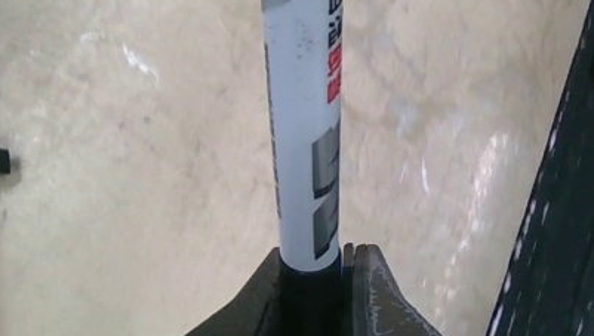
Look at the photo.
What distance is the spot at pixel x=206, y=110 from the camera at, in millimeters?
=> 351 millimeters
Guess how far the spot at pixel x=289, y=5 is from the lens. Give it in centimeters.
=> 7.6 centimeters
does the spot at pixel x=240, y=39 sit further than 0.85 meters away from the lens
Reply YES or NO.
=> NO
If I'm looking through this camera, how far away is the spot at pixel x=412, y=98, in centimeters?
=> 36.2 centimeters
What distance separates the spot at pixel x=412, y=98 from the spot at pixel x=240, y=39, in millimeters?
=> 103 millimeters
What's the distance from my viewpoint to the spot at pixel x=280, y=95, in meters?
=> 0.085 meters
